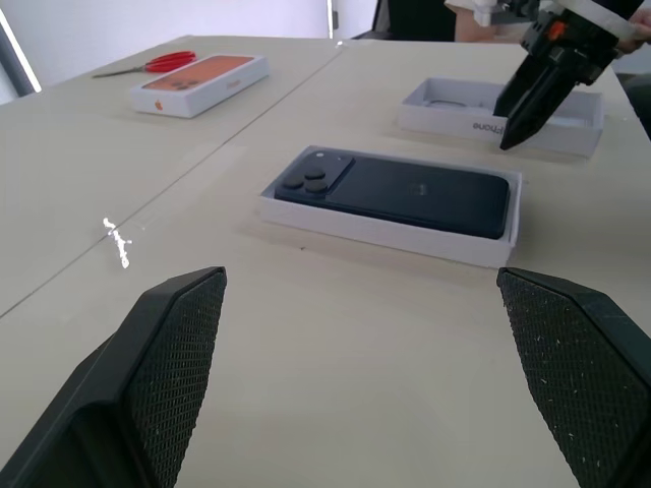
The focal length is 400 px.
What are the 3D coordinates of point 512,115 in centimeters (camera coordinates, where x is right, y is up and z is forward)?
(15.2, 10.7, 32.4)

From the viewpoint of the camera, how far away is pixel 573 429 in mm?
73

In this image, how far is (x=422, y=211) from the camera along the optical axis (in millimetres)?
256

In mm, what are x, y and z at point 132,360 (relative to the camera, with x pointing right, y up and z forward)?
(-29, -17, 60)

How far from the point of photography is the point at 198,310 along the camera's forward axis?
0.084 m

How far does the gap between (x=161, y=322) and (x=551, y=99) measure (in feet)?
1.076

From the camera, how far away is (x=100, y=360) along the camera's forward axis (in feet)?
0.202

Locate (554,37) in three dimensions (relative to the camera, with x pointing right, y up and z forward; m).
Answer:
(0.162, 0.148, 0.278)

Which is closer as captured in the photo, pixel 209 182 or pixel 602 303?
pixel 602 303

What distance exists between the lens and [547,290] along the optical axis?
0.082m

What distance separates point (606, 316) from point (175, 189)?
1.119 feet

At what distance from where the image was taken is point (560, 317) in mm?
77

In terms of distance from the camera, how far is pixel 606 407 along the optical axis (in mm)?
65

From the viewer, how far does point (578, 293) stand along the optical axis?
0.075 meters

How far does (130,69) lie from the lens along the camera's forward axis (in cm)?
65.6

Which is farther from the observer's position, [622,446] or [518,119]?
[518,119]

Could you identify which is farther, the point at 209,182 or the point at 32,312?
the point at 209,182

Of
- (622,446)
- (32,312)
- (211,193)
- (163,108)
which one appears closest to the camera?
(622,446)

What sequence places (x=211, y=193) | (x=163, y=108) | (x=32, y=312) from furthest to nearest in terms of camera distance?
(x=163, y=108) > (x=211, y=193) > (x=32, y=312)

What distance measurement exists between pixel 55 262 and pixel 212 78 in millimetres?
301

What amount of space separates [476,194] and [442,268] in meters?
0.056

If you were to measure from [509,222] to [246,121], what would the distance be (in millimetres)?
322

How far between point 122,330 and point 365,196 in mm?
222
